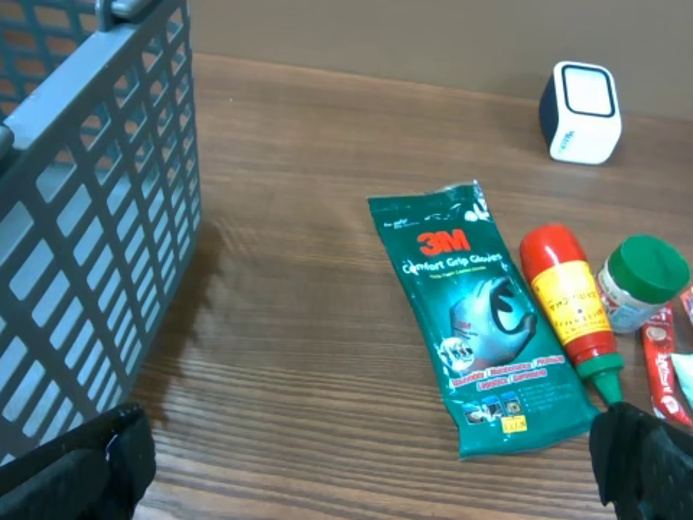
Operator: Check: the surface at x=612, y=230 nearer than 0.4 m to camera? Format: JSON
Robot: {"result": false}
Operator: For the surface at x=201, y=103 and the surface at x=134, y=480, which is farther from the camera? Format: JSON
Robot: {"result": "surface at x=201, y=103"}
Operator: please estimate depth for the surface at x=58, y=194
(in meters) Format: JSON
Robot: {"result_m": 0.216}
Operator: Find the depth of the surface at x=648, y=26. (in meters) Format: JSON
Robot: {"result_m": 0.623}
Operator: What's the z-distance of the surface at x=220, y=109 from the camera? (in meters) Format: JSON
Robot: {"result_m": 0.637}
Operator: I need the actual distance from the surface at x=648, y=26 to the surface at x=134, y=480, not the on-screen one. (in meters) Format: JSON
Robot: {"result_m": 0.797}
